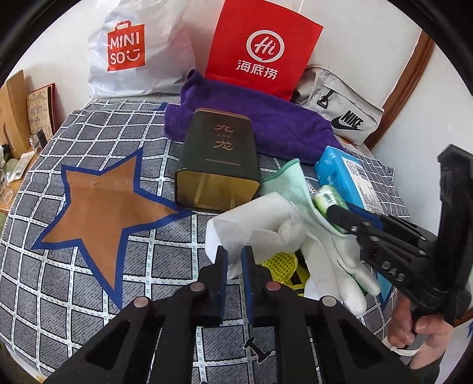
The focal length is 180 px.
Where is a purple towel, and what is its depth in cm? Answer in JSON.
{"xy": [266, 118], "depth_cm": 35.7}
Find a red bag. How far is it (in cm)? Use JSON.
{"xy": [260, 50], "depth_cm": 28.8}
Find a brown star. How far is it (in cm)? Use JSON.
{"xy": [100, 213], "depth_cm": 15.7}
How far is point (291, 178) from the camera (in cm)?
18.8
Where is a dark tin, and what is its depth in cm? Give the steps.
Pixel: (219, 154)
Edges: (180, 156), (258, 166)
Span in pixels = √((258 − 180)² + (166 − 156)²) = 79 px
Physical span ≈ 7.4 cm
Depth = focal length × physical span / span in pixels = 180 × 7.4 / 79 = 16.9 cm
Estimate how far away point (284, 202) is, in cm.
16.4
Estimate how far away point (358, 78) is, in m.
0.380
